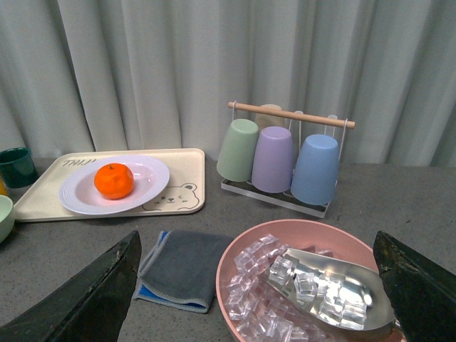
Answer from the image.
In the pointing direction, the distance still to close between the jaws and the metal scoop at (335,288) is 0.132 m.
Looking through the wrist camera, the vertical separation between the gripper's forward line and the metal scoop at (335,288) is 0.197 m down.
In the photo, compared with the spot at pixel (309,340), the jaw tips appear higher.
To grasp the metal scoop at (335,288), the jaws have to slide right.
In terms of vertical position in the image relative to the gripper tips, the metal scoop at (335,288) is further down.
